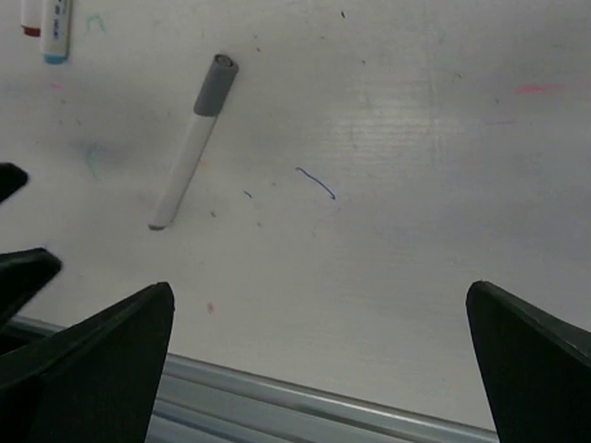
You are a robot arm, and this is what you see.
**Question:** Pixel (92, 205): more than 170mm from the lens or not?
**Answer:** Yes

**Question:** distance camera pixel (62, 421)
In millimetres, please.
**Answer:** 88mm

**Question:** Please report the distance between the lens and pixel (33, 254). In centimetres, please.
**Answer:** 20.1cm

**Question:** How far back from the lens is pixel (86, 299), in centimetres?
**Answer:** 41.4cm

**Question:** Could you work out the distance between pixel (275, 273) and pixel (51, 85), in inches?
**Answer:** 7.2in

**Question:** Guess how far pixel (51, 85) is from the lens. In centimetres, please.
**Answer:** 32.2cm

